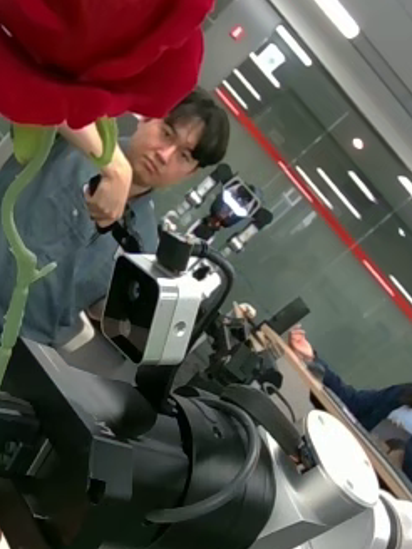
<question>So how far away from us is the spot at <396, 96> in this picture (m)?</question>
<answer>5.02 m</answer>
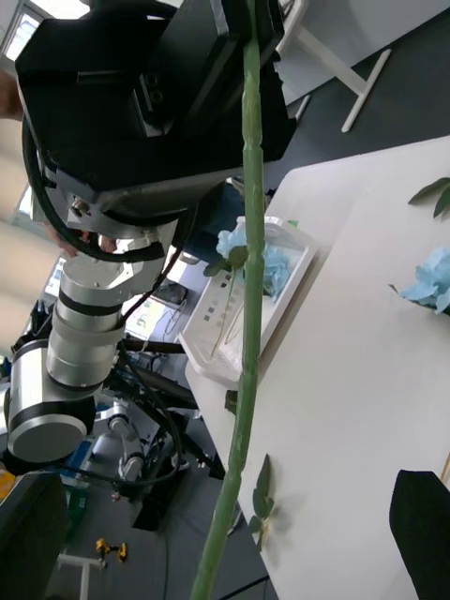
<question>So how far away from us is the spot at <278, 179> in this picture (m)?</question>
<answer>3.02 m</answer>
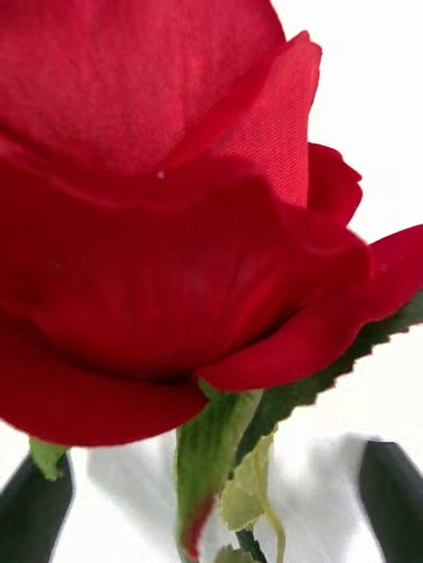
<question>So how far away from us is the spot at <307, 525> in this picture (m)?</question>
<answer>0.10 m</answer>
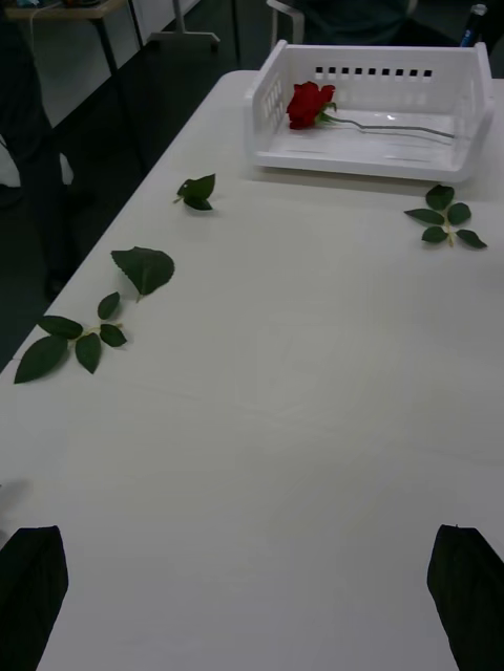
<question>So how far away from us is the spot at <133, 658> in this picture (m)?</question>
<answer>0.32 m</answer>
